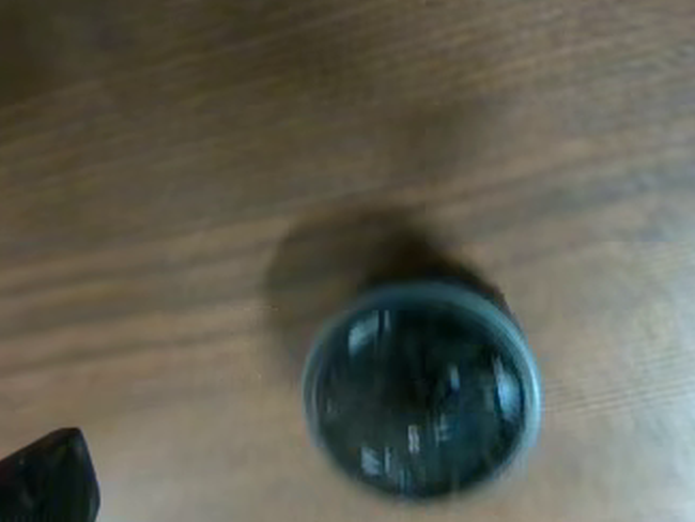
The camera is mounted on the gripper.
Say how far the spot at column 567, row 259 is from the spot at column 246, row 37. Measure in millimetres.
92 millimetres
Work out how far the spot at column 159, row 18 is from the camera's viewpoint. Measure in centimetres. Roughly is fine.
17 centimetres
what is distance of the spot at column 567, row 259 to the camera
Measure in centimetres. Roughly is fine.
16 centimetres
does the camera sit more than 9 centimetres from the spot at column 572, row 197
yes
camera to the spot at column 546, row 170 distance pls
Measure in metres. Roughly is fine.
0.16 metres
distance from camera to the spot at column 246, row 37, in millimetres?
163 millimetres
